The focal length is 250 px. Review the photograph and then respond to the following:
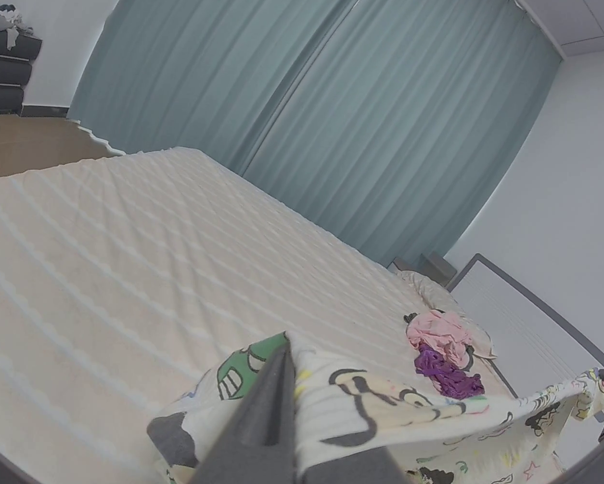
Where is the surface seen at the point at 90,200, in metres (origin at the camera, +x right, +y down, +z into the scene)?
(-0.478, -0.084, 0.451)

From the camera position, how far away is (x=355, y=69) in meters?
1.37

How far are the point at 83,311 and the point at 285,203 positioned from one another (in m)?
1.49

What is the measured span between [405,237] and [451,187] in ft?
1.71

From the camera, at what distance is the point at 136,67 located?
1.29m

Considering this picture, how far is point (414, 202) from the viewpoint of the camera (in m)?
1.74

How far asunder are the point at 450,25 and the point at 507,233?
1.54m

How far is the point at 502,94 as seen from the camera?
141.6cm

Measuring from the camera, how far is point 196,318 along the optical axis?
1.353 ft

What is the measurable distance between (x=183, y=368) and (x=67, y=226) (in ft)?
1.12

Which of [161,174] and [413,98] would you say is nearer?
[161,174]

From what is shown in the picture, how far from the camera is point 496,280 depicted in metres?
1.36

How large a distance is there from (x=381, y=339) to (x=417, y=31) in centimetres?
187.9

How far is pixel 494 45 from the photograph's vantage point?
1263mm

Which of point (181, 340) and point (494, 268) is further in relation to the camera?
point (494, 268)

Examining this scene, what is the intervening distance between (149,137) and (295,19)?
4.204 ft

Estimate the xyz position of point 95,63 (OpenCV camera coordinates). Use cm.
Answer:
(-157.5, -131.1, 123.8)

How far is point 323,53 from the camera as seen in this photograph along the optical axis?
1328mm

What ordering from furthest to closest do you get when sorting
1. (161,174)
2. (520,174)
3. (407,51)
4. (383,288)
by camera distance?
(520,174), (407,51), (383,288), (161,174)

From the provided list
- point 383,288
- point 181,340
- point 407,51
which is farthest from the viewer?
point 407,51

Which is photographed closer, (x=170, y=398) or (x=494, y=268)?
(x=170, y=398)

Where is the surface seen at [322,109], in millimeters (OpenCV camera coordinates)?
(134, -849, 1474)

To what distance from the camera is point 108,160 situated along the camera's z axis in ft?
2.07
